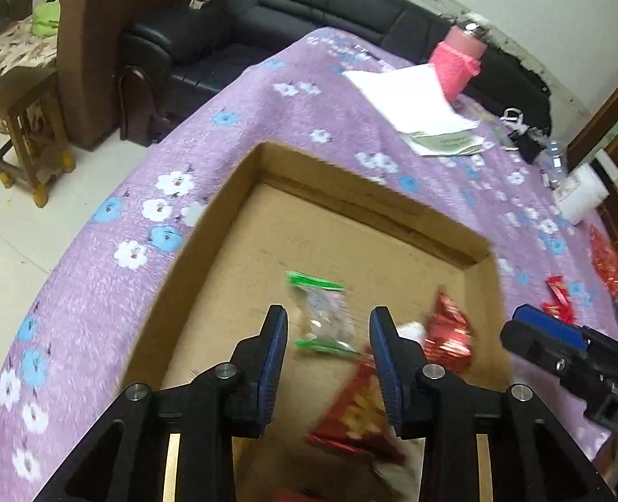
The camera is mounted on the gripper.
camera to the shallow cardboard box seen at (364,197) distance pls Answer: 21.2 centimetres
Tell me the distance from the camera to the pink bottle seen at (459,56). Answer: 36.7 centimetres
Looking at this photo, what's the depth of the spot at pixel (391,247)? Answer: 22.9 centimetres
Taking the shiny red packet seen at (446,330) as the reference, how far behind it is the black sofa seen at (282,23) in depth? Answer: 88.5 centimetres
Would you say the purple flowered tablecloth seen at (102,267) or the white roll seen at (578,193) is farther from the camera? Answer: The white roll
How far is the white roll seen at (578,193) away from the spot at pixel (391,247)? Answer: 47.7 centimetres
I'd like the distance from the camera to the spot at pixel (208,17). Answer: 95.0 centimetres
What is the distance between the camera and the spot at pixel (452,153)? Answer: 35.7 centimetres
